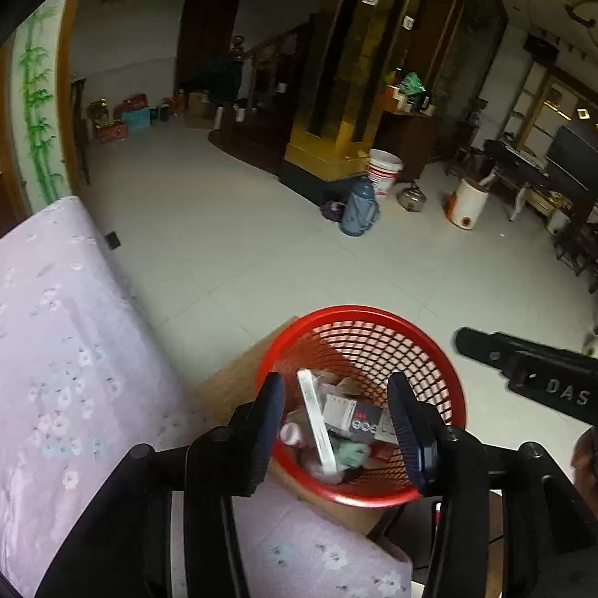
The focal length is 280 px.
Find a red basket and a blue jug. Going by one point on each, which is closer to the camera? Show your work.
Red basket: at (362, 343), depth ≈ 34.2 cm
Blue jug: at (362, 208), depth ≈ 159.1 cm
Compare the depths: 34.2 < 159.1
Closer to the camera: red basket
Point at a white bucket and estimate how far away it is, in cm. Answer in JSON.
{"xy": [385, 167], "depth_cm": 196.2}
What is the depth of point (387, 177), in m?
2.047
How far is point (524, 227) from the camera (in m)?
2.858
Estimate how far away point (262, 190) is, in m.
1.919
